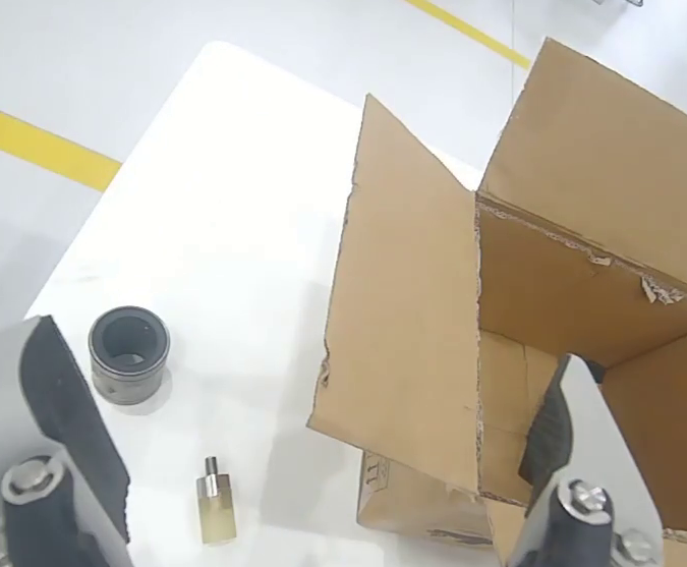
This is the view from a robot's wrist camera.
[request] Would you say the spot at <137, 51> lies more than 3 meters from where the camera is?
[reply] no
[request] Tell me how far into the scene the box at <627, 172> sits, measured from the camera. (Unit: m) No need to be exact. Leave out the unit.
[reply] 0.40
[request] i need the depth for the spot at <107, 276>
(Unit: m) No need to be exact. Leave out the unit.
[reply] 0.41
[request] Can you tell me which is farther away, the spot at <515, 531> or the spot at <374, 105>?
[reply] spot at <374, 105>
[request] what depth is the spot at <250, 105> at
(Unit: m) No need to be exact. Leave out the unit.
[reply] 0.57
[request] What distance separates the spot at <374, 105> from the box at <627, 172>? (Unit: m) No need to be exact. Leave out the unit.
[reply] 0.23
